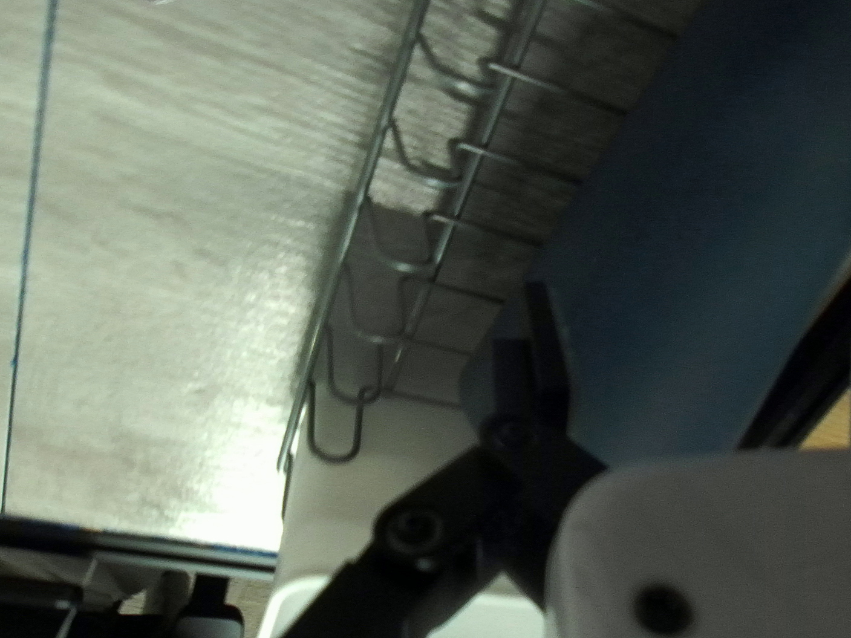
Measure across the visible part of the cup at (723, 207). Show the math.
True span ≈ 7.5 cm
Edge pixels: (613, 142), (836, 274)
Span in pixels = √((836 - 613)² + (274 - 142)²) = 259 px
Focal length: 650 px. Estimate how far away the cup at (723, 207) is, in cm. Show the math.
Depth = focal length · true span / span in pixels = 650 · 7.5 / 259 = 18.8 cm
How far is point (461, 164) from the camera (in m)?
0.234
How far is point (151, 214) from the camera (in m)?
0.226
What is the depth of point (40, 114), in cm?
20.5
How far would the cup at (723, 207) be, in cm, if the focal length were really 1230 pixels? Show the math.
Depth = focal length · true span / span in pixels = 1230 · 7.5 / 259 = 35.6 cm
